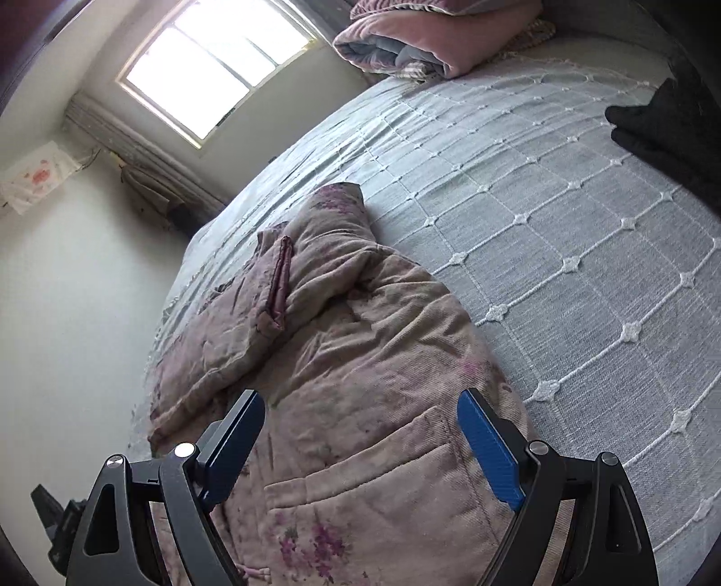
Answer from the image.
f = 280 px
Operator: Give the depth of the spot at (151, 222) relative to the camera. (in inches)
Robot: Approximately 72.5 in.
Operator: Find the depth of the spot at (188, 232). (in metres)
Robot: About 2.107 m.
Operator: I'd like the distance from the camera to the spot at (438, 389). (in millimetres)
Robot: Estimated at 156 mm.
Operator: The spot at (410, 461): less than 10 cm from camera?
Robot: Nope
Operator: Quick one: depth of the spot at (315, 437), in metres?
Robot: Its depth is about 0.198 m.
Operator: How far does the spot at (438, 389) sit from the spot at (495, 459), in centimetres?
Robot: About 8.2 cm.
